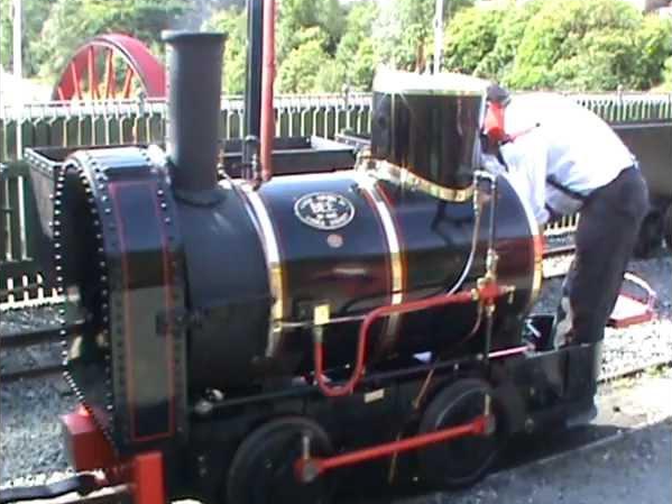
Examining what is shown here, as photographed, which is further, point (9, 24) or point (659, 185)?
point (9, 24)

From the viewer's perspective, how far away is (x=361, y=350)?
14.3 feet

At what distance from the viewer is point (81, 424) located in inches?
168

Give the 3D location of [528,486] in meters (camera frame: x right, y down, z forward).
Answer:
(0.94, 1.14, 4.83)

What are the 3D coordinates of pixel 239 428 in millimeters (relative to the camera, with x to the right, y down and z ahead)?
(-406, 741, 4179)

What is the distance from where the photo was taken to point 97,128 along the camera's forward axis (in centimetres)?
1064

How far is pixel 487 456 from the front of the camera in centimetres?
489

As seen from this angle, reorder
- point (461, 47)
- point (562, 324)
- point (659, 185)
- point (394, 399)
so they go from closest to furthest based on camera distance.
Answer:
point (394, 399), point (562, 324), point (659, 185), point (461, 47)

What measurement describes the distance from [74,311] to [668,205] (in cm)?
801

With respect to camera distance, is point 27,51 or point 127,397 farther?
point 27,51

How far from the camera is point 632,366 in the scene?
667 cm

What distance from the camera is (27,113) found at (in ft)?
35.5

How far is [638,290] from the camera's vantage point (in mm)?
8803

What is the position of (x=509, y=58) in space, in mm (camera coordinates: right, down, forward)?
(5410, -6003, 30907)

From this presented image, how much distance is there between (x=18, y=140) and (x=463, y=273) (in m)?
6.79

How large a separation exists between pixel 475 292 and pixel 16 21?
1739 cm

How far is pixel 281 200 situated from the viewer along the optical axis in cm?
433

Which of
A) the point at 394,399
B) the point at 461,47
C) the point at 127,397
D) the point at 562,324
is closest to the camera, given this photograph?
the point at 127,397

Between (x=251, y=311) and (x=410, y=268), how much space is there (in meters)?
0.80

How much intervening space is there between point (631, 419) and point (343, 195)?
247cm

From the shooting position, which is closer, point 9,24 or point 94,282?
point 94,282

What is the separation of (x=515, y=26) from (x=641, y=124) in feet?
68.0

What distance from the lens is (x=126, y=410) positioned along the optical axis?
3.87 m
